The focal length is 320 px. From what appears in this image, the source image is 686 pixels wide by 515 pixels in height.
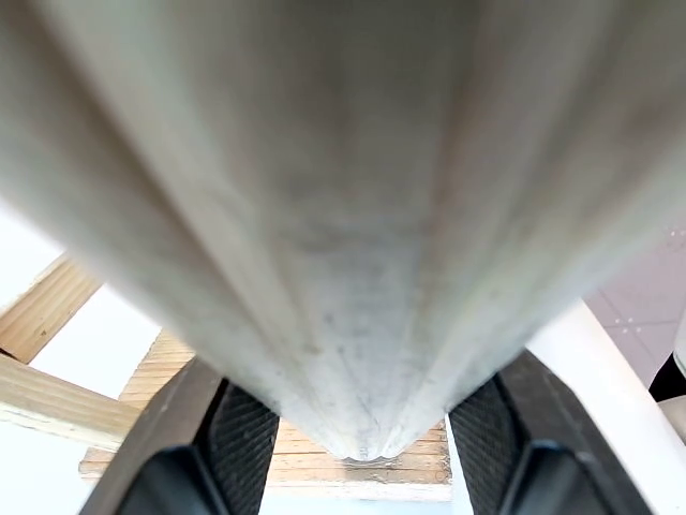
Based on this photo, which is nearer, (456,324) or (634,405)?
(456,324)

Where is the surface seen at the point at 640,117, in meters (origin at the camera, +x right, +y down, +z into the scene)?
(0.032, -0.018, 0.036)

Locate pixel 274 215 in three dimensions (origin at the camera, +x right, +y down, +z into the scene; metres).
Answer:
(-0.009, -0.008, 0.040)

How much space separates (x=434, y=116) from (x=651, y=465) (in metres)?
0.268

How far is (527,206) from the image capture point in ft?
0.134

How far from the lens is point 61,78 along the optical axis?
3.2cm

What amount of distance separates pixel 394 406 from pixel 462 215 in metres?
0.047

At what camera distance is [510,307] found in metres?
0.053

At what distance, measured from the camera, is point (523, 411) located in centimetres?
5.6

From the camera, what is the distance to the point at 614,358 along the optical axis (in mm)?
249

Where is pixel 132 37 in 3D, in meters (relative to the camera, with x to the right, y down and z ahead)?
(-0.021, -0.023, 0.030)

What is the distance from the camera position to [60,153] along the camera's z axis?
37 mm

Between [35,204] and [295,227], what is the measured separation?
0.108 feet

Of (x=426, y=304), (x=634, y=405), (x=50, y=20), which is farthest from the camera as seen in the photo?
(x=634, y=405)

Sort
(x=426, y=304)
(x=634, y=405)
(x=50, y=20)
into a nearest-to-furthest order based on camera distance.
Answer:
(x=50, y=20) → (x=426, y=304) → (x=634, y=405)

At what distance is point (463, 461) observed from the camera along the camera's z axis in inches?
3.04

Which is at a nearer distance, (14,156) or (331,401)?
(14,156)

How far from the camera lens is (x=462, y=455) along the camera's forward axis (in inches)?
3.05

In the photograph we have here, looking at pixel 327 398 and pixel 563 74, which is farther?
pixel 327 398

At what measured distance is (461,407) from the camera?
2.99 inches

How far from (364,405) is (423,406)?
0.014 m

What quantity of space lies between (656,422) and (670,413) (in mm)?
14
